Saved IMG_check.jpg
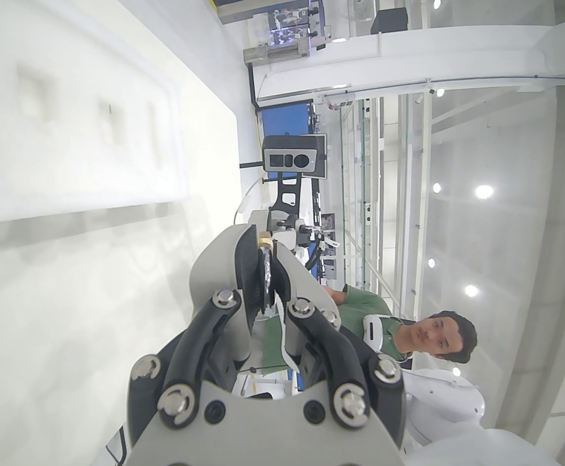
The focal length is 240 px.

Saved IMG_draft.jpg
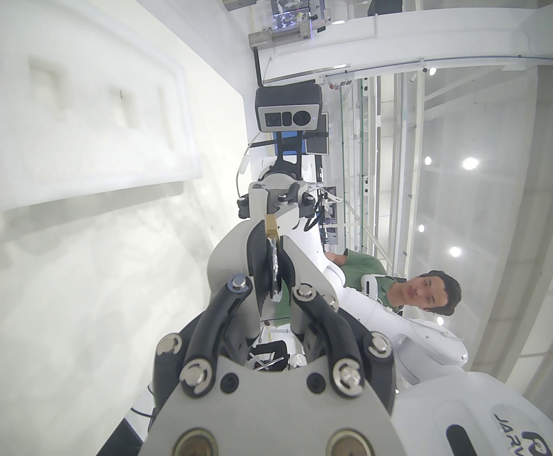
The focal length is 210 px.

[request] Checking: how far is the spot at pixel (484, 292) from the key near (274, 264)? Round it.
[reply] 4.4 meters
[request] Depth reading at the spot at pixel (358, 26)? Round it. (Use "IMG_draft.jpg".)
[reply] 2.6 meters
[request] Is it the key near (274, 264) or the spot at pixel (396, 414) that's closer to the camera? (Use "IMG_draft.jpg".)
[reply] the key near (274, 264)
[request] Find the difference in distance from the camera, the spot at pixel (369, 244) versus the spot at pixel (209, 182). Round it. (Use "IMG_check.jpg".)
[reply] 4.7 meters
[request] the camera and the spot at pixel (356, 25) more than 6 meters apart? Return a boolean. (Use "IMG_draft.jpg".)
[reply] false
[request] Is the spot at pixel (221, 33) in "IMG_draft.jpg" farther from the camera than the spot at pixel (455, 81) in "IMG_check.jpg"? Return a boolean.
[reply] false
